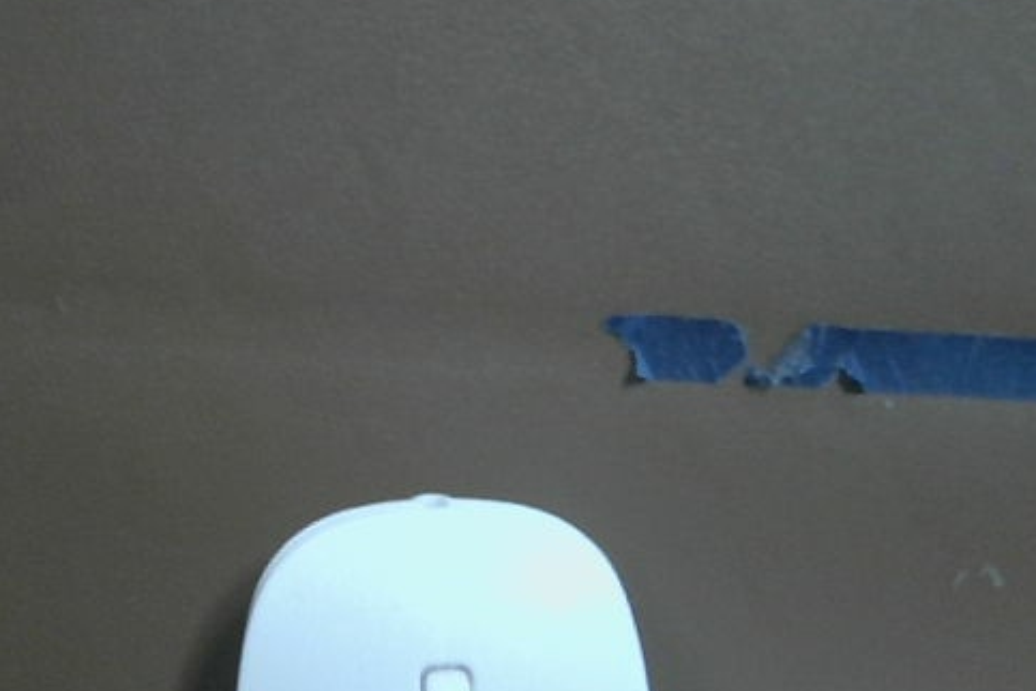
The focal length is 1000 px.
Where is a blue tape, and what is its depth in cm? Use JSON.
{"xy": [683, 348], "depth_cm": 15.2}
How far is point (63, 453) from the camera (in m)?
0.15
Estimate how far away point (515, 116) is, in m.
0.14
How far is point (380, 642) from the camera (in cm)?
13.3
